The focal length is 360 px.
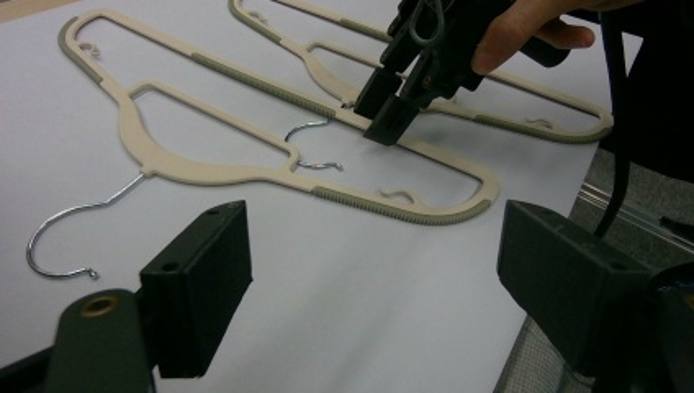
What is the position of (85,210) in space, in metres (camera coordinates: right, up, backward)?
(-0.158, -0.008, -0.213)

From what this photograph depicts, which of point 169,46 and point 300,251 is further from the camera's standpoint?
point 169,46

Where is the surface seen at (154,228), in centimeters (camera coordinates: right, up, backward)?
(-11.5, -1.9, -21.1)

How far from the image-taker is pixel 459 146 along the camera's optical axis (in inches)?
11.19

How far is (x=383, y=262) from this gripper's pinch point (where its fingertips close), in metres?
0.105

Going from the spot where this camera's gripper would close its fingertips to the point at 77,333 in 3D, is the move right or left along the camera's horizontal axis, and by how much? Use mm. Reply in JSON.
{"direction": "left", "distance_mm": 53}

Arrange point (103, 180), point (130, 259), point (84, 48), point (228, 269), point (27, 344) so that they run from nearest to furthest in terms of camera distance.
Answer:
point (228, 269) → point (27, 344) → point (130, 259) → point (103, 180) → point (84, 48)

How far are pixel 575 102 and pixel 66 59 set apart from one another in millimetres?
460

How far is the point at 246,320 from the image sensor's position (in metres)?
0.183

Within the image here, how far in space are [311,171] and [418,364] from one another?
14.0 cm

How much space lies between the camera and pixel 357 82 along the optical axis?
32.4 centimetres

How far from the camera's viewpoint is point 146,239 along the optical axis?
0.205 metres

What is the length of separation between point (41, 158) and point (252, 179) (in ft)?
0.460

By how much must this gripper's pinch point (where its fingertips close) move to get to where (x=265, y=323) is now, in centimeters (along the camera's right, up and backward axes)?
(-5.2, -5.8, -7.0)

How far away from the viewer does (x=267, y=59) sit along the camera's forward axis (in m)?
0.333

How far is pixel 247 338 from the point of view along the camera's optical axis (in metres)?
0.178

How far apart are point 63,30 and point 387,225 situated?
352 millimetres

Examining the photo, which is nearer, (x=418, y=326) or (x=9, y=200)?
(x=418, y=326)

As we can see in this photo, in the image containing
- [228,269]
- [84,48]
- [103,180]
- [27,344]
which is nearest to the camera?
[228,269]

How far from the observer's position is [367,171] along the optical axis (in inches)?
10.14

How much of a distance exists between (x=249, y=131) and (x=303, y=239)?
10.4 cm

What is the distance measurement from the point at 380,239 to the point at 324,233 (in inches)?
1.37

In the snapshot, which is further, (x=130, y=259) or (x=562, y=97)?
(x=562, y=97)

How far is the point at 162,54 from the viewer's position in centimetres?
32.1

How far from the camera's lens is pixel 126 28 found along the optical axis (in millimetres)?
343

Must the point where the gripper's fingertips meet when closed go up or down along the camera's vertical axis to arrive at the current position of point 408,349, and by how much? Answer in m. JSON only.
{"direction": "down", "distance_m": 0.071}

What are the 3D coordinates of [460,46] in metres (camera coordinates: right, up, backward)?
(0.065, 0.086, -0.204)
